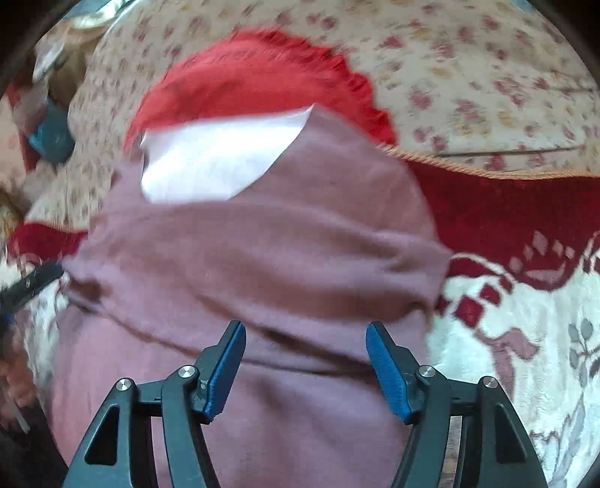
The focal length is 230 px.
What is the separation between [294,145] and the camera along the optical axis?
0.516ft

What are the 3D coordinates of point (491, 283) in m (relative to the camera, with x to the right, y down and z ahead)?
(0.173, 0.016, 0.159)

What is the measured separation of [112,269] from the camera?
184mm

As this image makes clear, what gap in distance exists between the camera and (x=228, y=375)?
83mm

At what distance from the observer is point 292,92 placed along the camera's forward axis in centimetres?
16.3

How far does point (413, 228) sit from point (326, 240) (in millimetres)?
70

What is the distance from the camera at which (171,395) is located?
0.058m

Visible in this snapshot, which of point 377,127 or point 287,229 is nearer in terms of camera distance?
point 287,229

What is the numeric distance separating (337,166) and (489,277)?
0.558 ft

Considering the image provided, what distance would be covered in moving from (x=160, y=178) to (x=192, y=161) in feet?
0.122

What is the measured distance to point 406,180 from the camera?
157mm

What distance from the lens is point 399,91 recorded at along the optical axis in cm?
19.6

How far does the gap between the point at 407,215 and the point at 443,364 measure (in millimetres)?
114

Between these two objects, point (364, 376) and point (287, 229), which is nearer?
point (364, 376)

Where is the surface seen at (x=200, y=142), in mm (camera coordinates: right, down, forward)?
(-92, -111, 173)

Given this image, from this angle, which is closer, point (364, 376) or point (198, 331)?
point (364, 376)

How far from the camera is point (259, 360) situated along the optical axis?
14.1 cm

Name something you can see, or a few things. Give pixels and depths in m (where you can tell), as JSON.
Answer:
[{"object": "red garment", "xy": [255, 83], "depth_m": 0.161}, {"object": "cream floral sheet", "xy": [488, 75]}, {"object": "dusty-pink knit garment", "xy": [263, 255], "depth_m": 0.157}, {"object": "white label", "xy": [218, 161], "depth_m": 0.163}]
